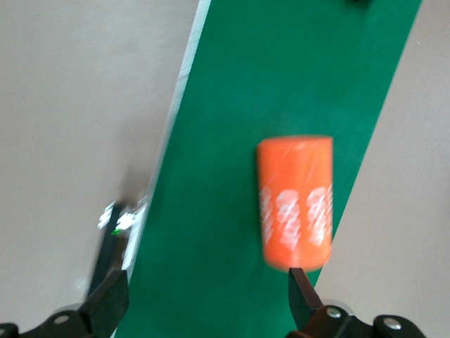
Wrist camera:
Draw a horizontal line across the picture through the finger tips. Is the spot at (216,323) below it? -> Yes.
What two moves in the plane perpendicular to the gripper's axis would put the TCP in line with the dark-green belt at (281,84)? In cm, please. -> To line the gripper up with the dark-green belt at (281,84) in its own frame, it should move 4.7 cm to the right and 11.9 cm up.
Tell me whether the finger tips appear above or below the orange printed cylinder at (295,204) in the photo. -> The finger tips appear below the orange printed cylinder at (295,204) in the photo.
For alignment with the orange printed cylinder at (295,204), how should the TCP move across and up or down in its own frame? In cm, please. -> Go 5.4 cm to the right and 4.1 cm up.
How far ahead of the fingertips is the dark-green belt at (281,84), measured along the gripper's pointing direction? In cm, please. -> 3.1 cm along the approach axis.
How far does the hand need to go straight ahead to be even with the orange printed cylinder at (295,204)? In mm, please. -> 12 mm or so.
